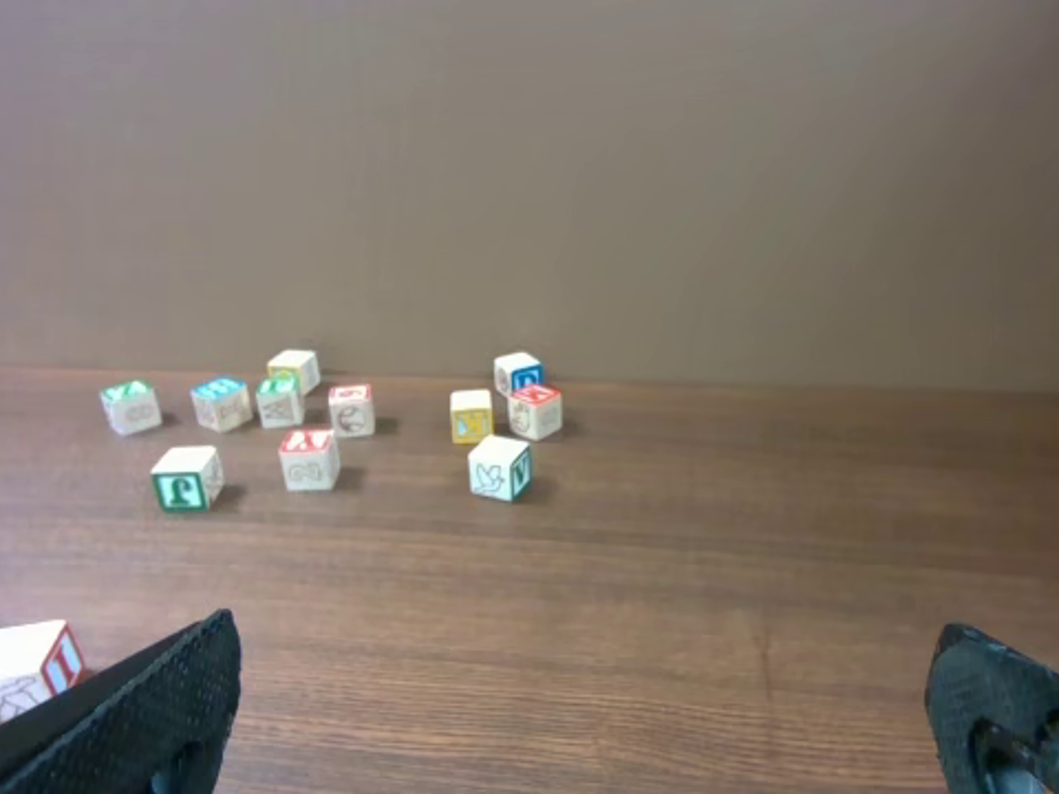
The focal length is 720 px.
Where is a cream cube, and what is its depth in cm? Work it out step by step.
Pixel: (309, 453)
Endpoints: (311, 431), (311, 490)
Size in pixels = 490 - 431 = 59 px
Physical size ~ 4.0 cm
Distance from the camera = focal length * physical size / size in pixels = 720 * 4.0 / 59 = 48.8 cm
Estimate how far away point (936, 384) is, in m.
0.616
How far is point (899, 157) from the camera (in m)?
0.538
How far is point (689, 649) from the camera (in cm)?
34.5
